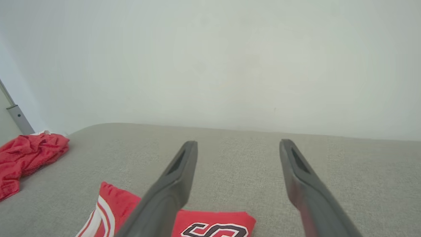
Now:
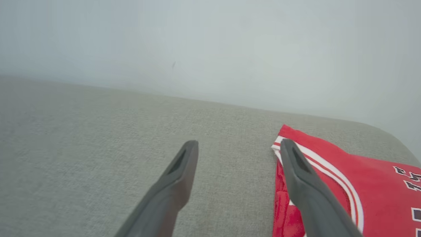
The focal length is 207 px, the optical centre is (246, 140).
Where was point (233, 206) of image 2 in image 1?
[360, 204]
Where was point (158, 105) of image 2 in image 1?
[270, 132]
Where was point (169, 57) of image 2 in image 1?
[269, 95]
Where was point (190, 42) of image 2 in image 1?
[287, 82]
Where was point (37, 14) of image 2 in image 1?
[176, 72]
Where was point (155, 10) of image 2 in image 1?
[262, 61]
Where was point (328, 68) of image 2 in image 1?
[418, 90]
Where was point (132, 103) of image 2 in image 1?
[251, 131]
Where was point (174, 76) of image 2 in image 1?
[272, 109]
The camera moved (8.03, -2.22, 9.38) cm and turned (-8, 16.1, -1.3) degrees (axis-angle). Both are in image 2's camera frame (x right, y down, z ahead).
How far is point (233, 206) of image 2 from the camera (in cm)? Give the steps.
In image 1: (360, 204)
Lens distortion: small
Without the rotation = (360, 204) rotated by (8, -16.1, 1.3) degrees = (290, 170)
Disparity in x = 290 − 233 = 57 px
Pixels from centre = 290 − 246 = 44 px
Depth = (focal length × move right − pixels from centre × move ahead) / disparity = (207 × 8.03 − 44 × 9.38) / 57 = (1662.21 − 412.72) / 57 = 1249.49 / 57 = 21.9 cm
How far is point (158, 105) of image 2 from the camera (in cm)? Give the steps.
In image 1: (270, 132)
Lens distortion: small
Without the rotation = (270, 132) rotated by (8, -16.1, 1.3) degrees = (212, 102)
Disparity in x = 212 − 158 = 54 px
Pixels from centre = 212 − 246 = -34 px
Depth = (focal length × move right − pixels from centre × move ahead) / disparity = (207 × 8.03 − (-34) × 9.38) / 54 = (1662.21 − (-318.92)) / 54 = 1981.13 / 54 = 36.7 cm
